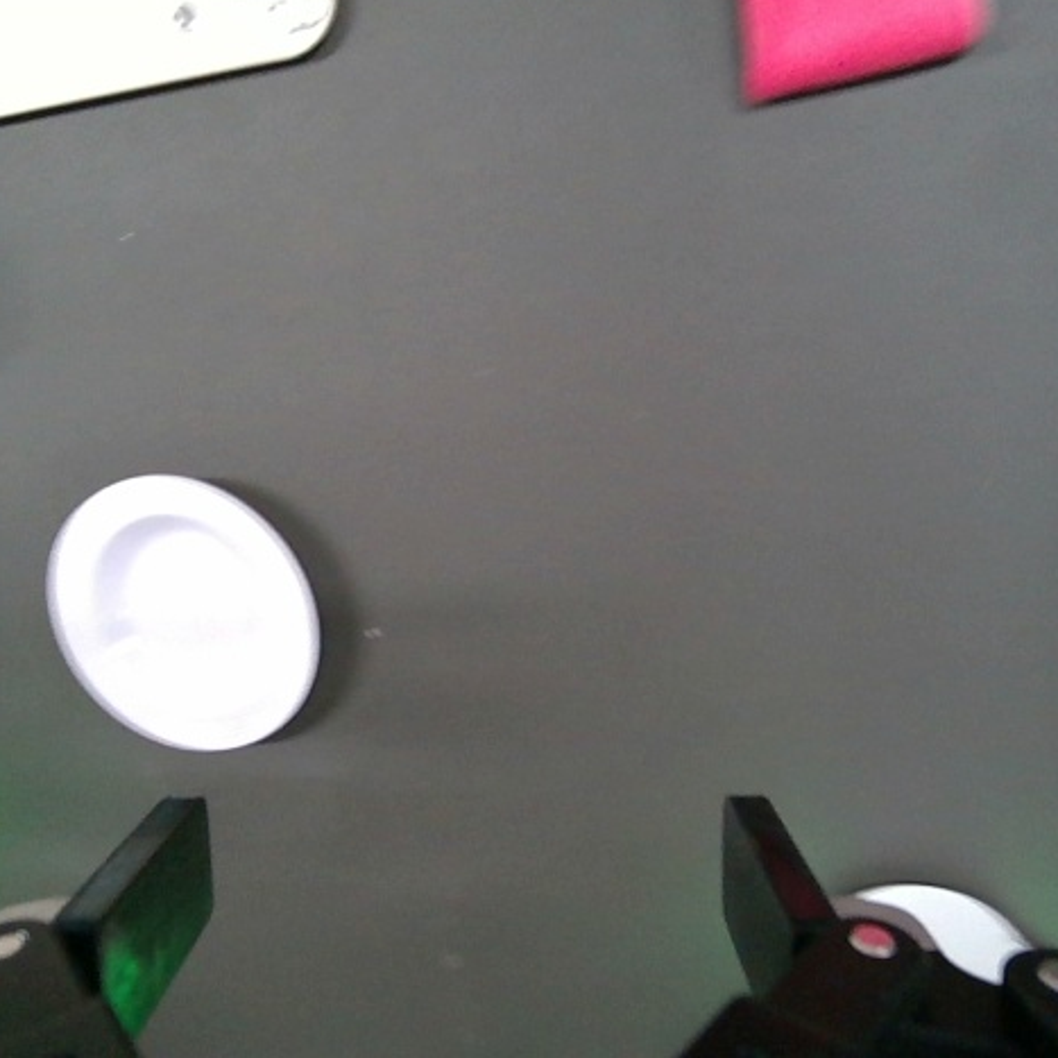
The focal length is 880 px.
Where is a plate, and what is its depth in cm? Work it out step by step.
Location: (180, 603)
Edges: (118, 483), (248, 744)
Span in the image = √((248 - 118)² + (744 - 483)²) = 292 px
Actual span ≈ 22.0 cm
Depth = focal length · actual span / span in the image = 880 · 22.0 / 292 = 66.3 cm
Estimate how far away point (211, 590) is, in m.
0.676
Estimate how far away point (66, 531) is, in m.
0.661
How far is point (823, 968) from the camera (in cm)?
9.9
